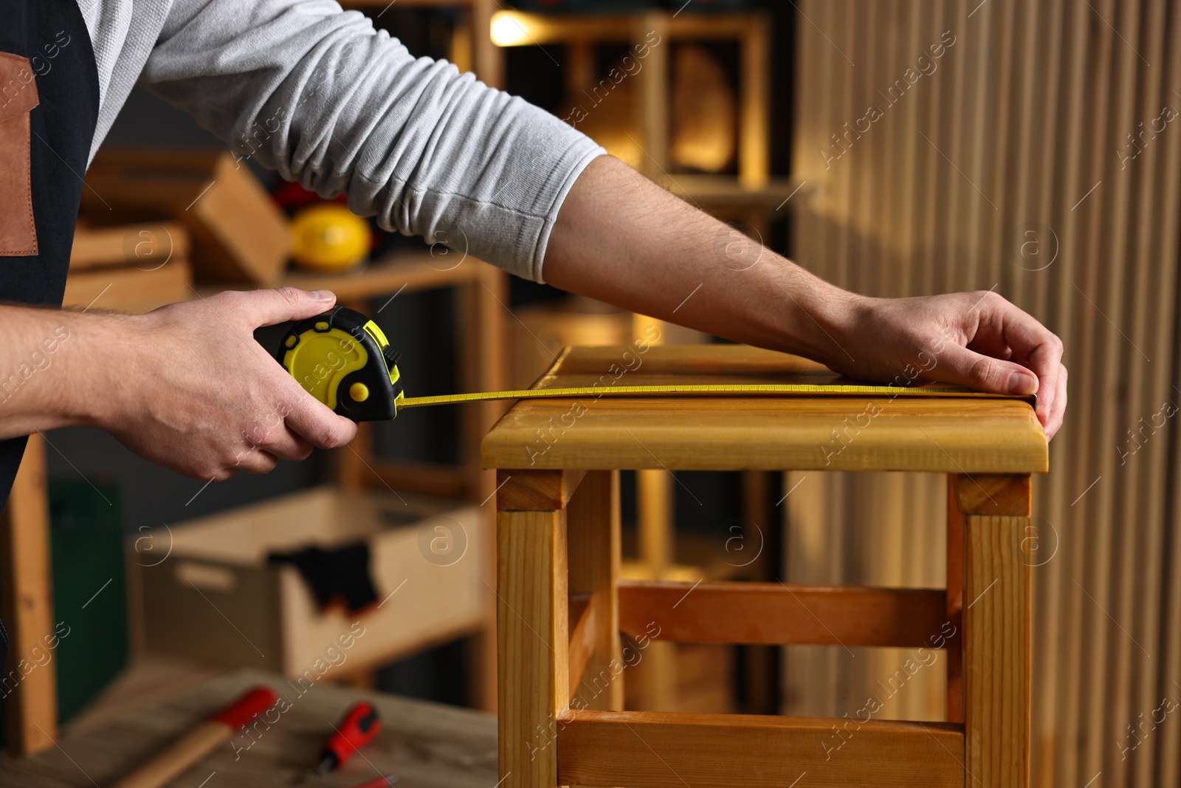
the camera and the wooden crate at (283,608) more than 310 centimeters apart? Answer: nope
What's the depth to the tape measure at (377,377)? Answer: about 104.4 centimeters
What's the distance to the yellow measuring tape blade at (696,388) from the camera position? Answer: about 105.9 centimeters
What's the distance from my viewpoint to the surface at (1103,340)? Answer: about 184.5 centimeters
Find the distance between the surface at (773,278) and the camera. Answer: about 115.4 centimeters
